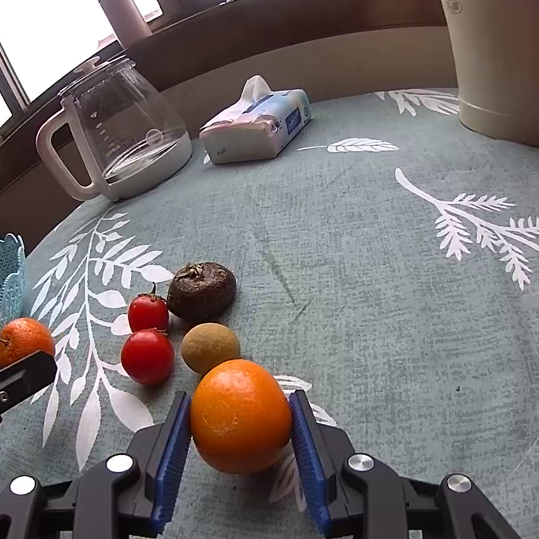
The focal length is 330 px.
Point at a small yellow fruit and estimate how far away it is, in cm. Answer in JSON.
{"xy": [208, 344], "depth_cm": 15.5}
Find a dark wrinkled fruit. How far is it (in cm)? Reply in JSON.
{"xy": [202, 291], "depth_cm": 18.9}
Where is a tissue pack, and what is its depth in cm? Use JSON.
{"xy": [253, 129], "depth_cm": 31.5}
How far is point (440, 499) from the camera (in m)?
0.061
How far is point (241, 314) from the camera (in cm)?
19.1
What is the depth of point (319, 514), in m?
0.066
